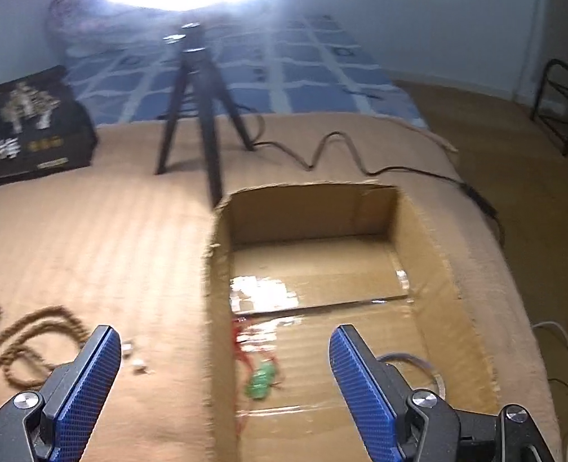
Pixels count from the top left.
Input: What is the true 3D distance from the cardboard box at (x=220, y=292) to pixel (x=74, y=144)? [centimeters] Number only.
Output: 33.0
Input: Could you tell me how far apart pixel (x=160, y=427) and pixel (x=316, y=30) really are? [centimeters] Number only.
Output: 117.8
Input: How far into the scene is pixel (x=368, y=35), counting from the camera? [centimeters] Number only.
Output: 141.1
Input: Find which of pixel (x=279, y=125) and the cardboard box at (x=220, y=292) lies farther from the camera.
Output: pixel (x=279, y=125)
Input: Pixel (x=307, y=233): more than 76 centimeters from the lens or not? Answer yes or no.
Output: No
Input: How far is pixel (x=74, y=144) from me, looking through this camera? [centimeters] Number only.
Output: 40.4
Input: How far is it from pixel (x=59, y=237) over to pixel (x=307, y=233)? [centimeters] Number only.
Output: 27.5
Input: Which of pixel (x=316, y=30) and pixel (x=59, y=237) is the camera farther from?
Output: pixel (x=316, y=30)
